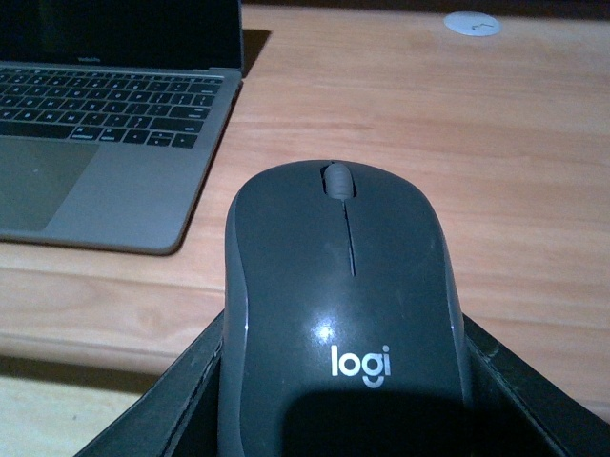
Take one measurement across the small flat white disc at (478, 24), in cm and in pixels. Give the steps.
Actual size ≈ 6.8 cm
Opposite edges: (444, 24), (500, 24)
Size in the image = 500 - 444 = 56 px
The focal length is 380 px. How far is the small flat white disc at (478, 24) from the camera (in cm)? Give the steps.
Distance = focal length × actual size / size in the image = 380 × 6.8 / 56 = 46.1 cm
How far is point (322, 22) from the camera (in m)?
0.443
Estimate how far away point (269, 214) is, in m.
0.093
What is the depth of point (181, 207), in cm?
24.0
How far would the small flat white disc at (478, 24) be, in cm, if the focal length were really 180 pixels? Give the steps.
Distance = focal length × actual size / size in the image = 180 × 6.8 / 56 = 21.9 cm
